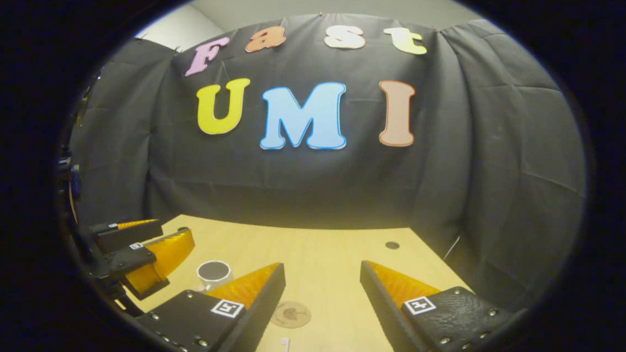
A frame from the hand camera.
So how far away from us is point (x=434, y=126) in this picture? 59.2 cm
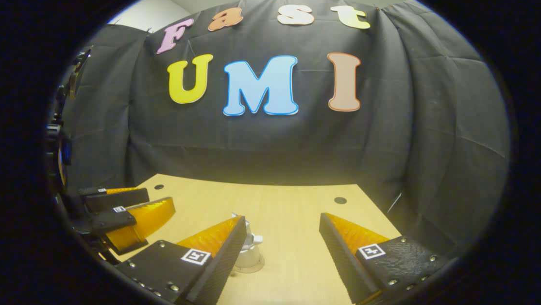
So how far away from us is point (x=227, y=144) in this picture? 75.1 cm
